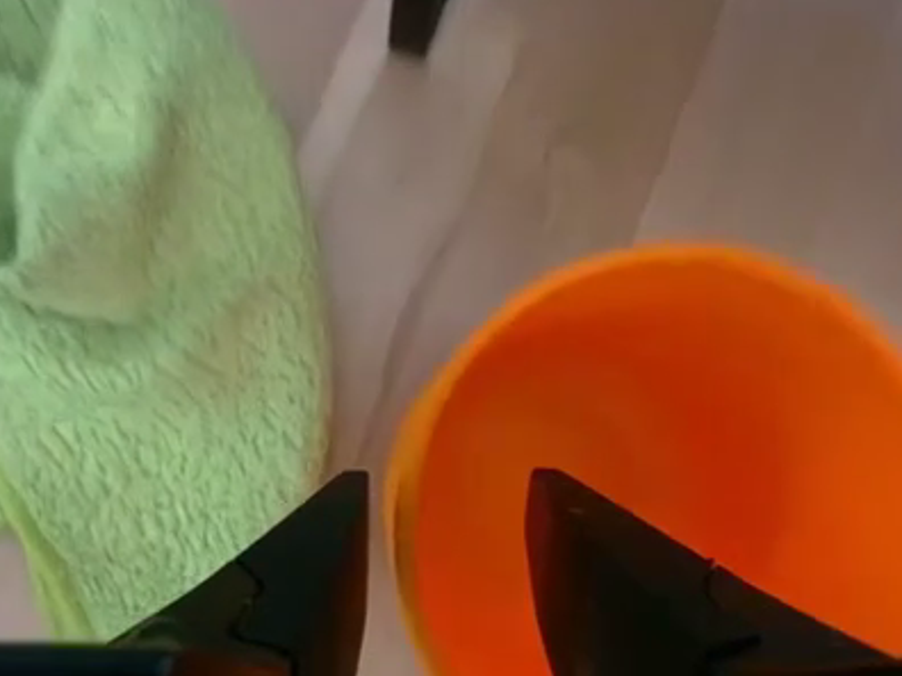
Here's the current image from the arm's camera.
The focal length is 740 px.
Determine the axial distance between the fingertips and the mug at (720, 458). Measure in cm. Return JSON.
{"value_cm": 5.0}

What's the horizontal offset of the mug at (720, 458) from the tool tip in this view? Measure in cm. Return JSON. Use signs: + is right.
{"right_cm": 6.4}

